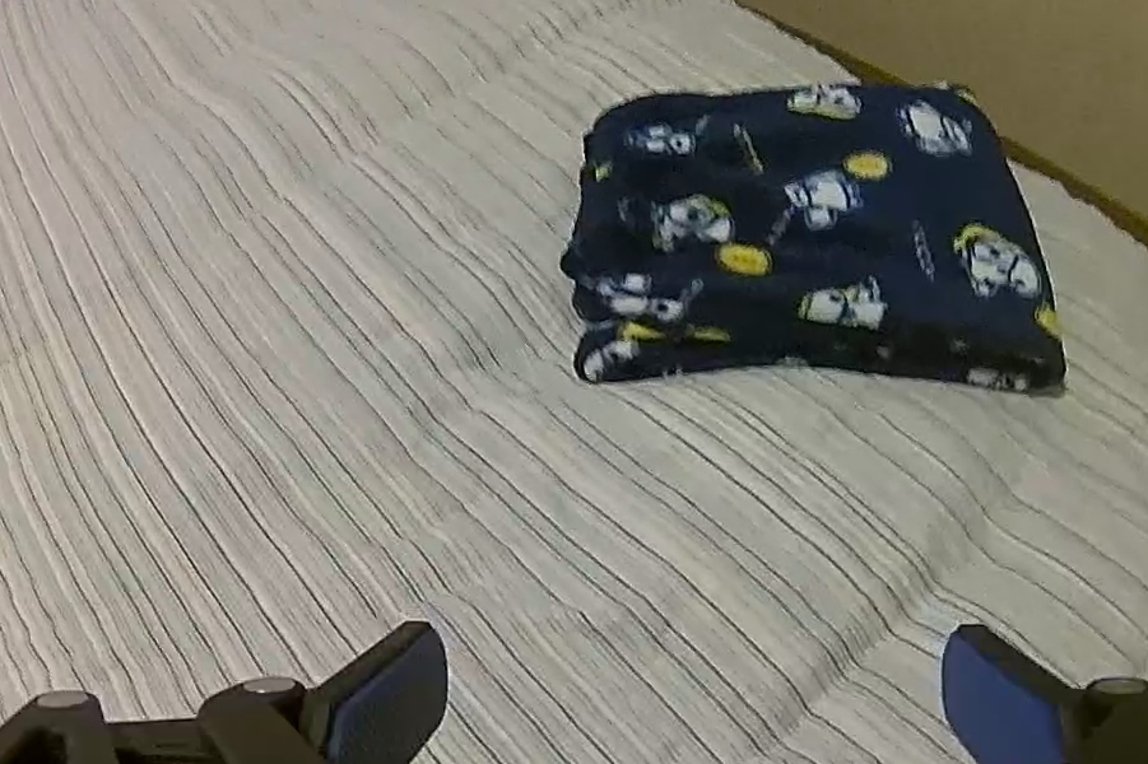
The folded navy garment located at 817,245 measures 315 mm across.
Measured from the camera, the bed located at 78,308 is 631 mm away.
